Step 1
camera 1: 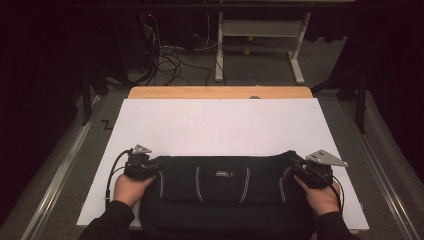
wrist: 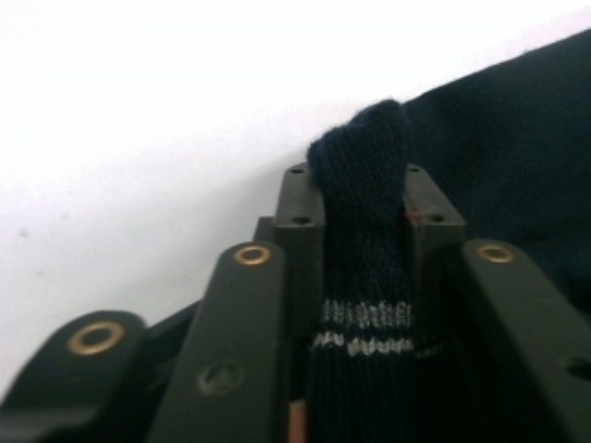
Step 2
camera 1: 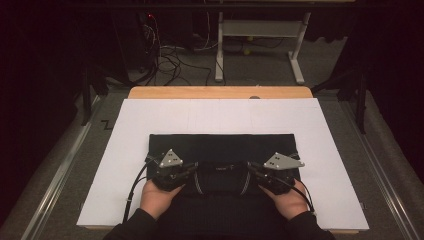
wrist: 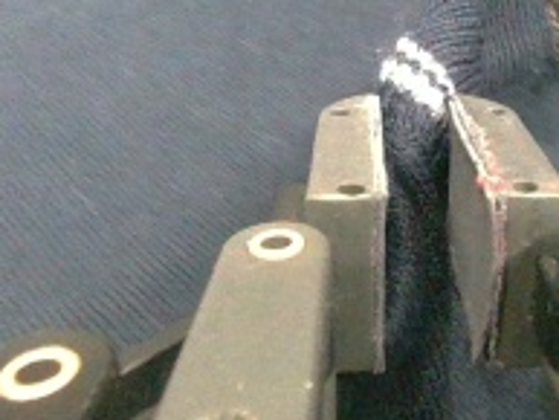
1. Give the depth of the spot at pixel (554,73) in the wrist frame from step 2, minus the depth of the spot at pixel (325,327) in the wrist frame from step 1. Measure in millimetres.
53
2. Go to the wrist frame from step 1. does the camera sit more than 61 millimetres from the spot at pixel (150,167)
Yep
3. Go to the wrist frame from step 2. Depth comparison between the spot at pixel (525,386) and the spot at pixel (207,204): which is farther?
spot at pixel (207,204)
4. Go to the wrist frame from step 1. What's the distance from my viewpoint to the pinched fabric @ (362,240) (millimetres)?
94
